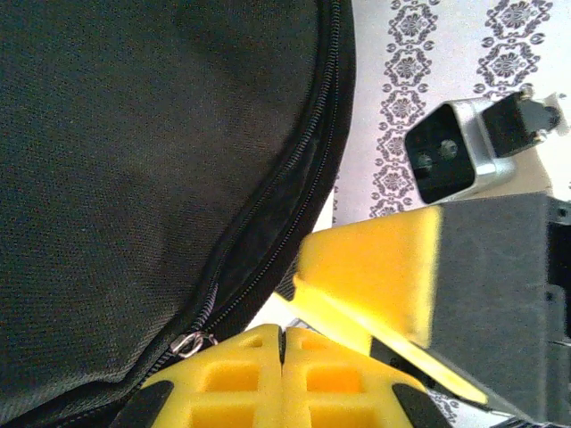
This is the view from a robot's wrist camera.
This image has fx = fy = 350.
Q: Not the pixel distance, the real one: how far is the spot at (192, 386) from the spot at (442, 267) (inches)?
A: They're about 2.7 inches apart.
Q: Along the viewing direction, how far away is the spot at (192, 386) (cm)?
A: That's 6.3 centimetres.
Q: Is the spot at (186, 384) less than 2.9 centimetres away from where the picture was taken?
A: nope
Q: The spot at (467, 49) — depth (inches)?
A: Depth: 19.1 inches.
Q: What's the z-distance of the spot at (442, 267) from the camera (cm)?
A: Close to 9.3 centimetres.
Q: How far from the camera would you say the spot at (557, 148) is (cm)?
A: Estimated at 14.2 centimetres.
